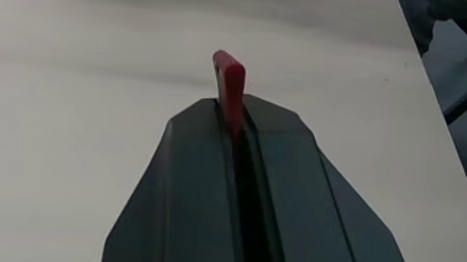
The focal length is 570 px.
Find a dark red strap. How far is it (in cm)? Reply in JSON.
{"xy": [228, 84], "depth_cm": 8.2}
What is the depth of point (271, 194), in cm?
6.8
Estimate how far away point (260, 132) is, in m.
0.08
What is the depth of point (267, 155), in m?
0.07
